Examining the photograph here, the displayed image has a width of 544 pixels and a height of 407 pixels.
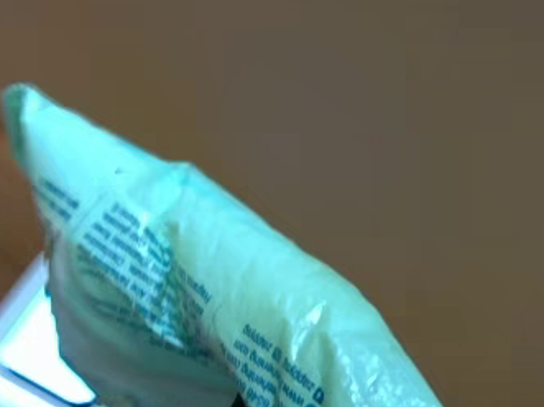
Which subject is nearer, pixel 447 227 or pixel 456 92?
pixel 456 92

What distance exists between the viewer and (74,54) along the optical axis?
16.73 inches

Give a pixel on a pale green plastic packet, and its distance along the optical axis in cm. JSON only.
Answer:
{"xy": [204, 309], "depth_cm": 8.5}

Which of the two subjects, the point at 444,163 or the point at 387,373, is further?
the point at 444,163

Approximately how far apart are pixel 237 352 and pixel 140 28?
1.178ft

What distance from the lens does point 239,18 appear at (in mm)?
365

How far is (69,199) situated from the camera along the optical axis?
0.097 metres

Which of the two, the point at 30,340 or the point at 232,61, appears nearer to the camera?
the point at 30,340

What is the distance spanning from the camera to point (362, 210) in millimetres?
414

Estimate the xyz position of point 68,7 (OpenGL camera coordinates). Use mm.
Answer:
(-151, 146, -404)

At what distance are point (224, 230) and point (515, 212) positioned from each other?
0.335 metres

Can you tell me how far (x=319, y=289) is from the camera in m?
0.081

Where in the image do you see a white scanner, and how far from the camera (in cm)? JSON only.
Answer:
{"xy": [23, 396], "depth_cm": 32.4}

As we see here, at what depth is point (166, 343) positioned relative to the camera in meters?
0.093

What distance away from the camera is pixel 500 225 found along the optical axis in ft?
1.252

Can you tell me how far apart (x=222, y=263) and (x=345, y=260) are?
0.368 metres

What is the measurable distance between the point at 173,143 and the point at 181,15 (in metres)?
0.105

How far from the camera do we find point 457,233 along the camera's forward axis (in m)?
0.397

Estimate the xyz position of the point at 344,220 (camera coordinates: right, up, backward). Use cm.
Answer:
(5.8, -1.4, -42.5)
